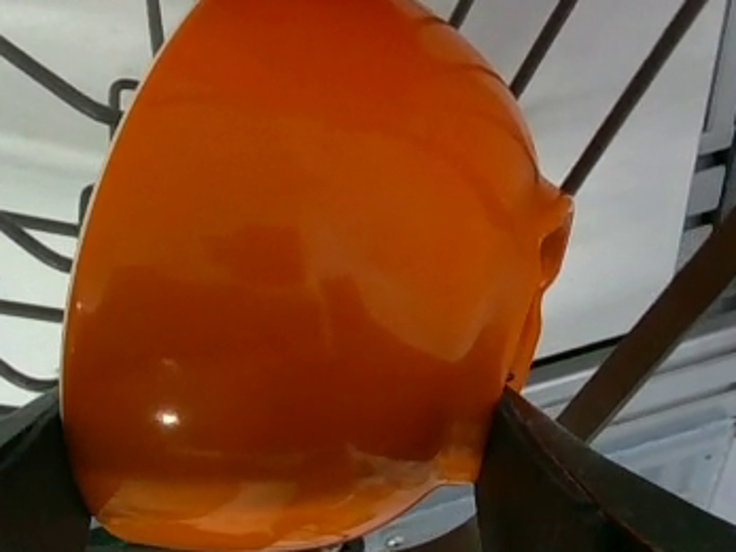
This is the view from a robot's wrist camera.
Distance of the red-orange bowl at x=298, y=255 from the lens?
10.9 cm

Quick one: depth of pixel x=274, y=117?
11.2 cm

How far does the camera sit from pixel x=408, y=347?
11.4 cm

